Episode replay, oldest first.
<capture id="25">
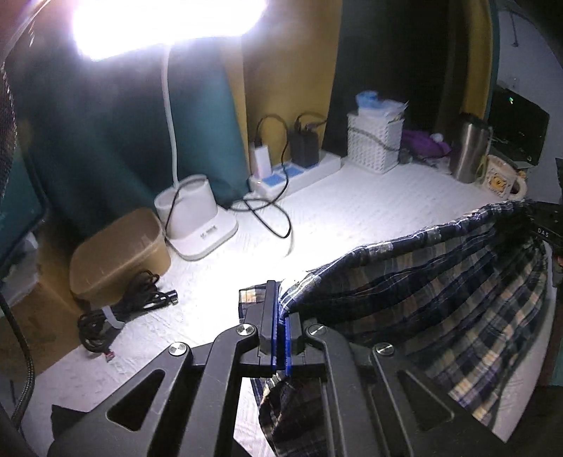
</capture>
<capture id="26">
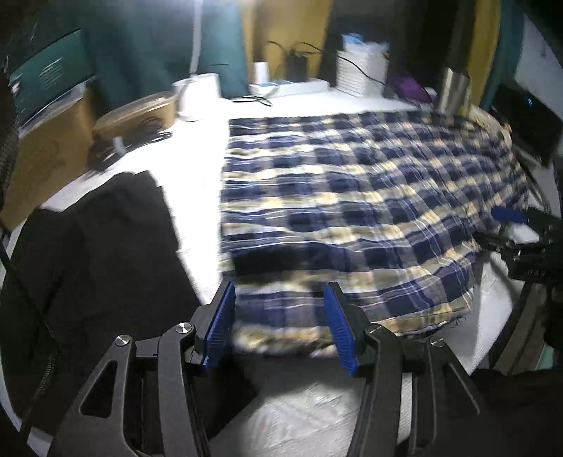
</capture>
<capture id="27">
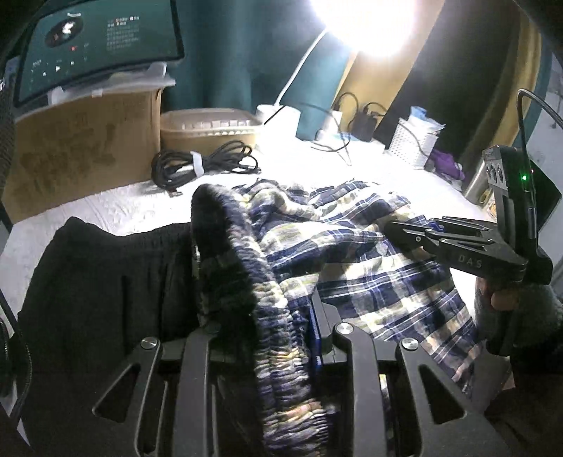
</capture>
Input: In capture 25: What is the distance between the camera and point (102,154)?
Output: It's about 8 inches away.
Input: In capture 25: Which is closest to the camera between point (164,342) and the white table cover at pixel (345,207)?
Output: It's point (164,342).
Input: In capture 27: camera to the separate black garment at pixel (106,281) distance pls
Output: Estimated at 5 inches.
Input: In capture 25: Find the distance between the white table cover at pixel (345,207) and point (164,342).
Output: That's roughly 13 inches.
